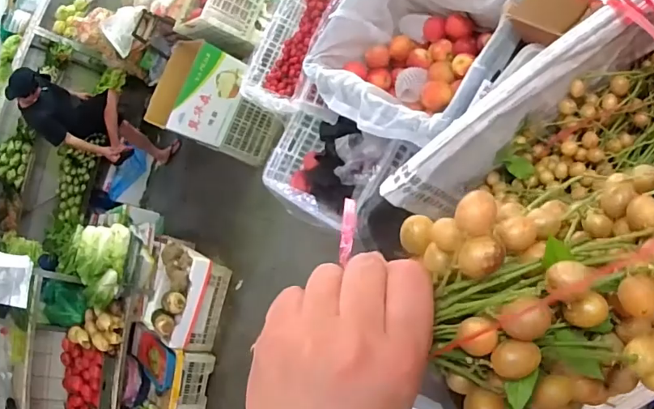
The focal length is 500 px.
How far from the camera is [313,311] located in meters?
0.233

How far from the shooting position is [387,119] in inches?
38.50

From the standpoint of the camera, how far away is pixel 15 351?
227.0 centimetres

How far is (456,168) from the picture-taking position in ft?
1.866

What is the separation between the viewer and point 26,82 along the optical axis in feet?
8.455

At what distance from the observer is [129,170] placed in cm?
387.6

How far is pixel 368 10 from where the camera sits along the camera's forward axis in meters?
1.216

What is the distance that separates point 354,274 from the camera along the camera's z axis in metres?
0.244
